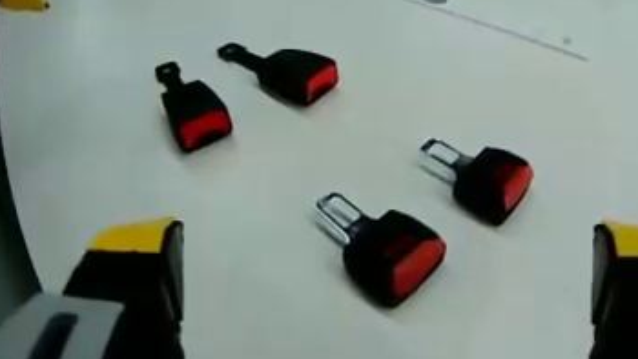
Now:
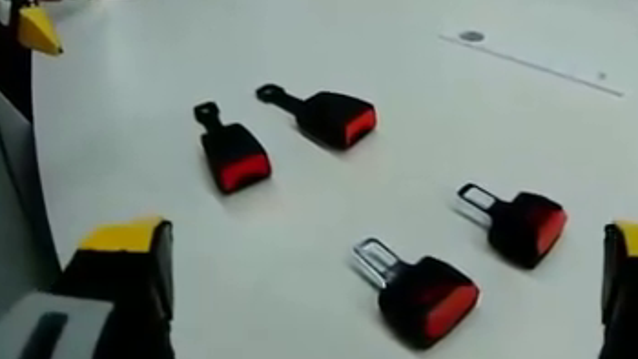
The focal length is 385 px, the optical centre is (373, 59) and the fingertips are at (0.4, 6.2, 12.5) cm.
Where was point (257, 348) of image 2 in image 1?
[221, 312]
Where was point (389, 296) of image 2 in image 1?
[353, 252]
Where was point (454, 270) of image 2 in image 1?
[419, 224]
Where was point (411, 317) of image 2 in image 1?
[376, 274]
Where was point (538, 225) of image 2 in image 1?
[504, 181]
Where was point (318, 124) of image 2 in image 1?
[279, 81]
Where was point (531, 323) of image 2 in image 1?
[500, 281]
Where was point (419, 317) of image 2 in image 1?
[385, 274]
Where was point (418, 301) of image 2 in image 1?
[383, 257]
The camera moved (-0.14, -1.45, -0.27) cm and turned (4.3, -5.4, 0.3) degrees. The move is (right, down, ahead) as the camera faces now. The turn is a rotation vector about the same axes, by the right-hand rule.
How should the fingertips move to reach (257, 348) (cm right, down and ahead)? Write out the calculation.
Same point in image 1: (221, 312)
Lens distortion: too large to triangulate
Estimated depth ~ 17.5 cm
Right of the camera ~ -7.0 cm
Down from the camera ~ 17.4 cm
From the fingertips = (right, down, depth) - fingertips = (-7.0, 17.4, 17.5) - (0.4, 6.2, 12.5) = (-7.4, 11.2, 5.0) cm
If I closed now, would that point be between the fingertips? no
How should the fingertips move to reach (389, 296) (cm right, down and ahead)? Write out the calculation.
Same point in image 1: (353, 252)
Lens distortion: too large to triangulate
Estimated depth ~ 19.5 cm
Right of the camera ~ 0.9 cm
Down from the camera ~ 13.9 cm
From the fingertips = (right, down, depth) - fingertips = (0.9, 13.9, 19.5) - (0.4, 6.2, 12.5) = (0.5, 7.7, 7.0) cm
If I closed now, would that point be between the fingertips? no
